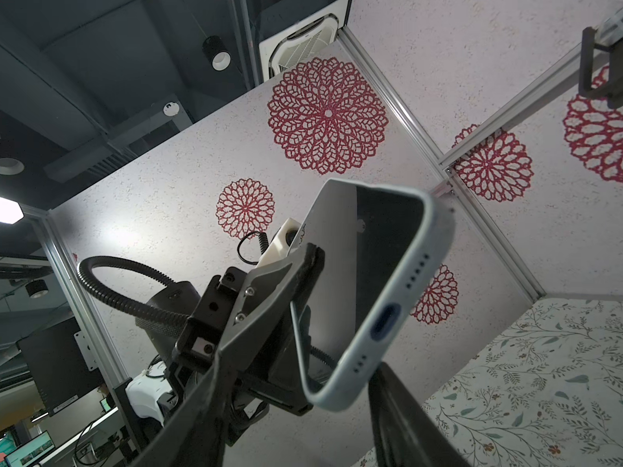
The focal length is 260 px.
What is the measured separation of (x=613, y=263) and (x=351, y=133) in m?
0.657

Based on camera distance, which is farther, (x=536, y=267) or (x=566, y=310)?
(x=536, y=267)

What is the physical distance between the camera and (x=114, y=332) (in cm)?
67.3

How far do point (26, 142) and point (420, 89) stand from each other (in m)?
2.993

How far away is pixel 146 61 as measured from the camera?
241.8 centimetres

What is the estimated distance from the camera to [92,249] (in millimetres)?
705

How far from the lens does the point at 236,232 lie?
740mm

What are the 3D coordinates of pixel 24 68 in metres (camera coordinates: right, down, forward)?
(-1.995, -1.077, 1.725)

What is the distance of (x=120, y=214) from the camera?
2.380ft

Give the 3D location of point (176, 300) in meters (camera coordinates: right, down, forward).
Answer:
(-0.125, 0.057, 0.241)

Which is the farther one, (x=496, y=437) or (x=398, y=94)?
(x=398, y=94)

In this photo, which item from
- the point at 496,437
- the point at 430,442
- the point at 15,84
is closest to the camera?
the point at 430,442

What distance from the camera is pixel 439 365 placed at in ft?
2.382

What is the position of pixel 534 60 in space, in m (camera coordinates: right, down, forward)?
(0.407, -0.296, 0.487)

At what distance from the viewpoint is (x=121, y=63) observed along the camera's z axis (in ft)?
7.564

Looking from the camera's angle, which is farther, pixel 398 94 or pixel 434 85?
pixel 398 94

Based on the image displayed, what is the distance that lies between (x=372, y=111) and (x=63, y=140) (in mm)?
2806

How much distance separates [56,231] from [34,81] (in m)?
2.002

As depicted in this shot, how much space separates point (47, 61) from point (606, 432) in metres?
3.259

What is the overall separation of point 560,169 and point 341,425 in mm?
732

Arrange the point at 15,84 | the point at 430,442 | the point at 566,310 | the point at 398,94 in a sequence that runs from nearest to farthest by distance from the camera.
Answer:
the point at 430,442 < the point at 566,310 < the point at 398,94 < the point at 15,84

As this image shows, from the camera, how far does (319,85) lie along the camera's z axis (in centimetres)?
84.2

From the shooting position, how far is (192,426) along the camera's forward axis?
6.5cm
